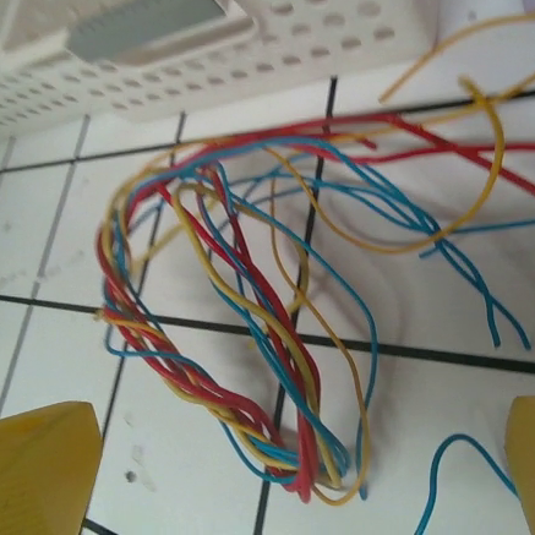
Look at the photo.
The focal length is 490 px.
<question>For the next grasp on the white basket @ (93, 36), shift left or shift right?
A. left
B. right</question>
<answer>A.</answer>
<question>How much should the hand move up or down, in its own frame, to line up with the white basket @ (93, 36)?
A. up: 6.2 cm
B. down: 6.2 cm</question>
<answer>A.</answer>
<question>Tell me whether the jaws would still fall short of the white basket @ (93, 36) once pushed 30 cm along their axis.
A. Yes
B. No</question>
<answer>B.</answer>
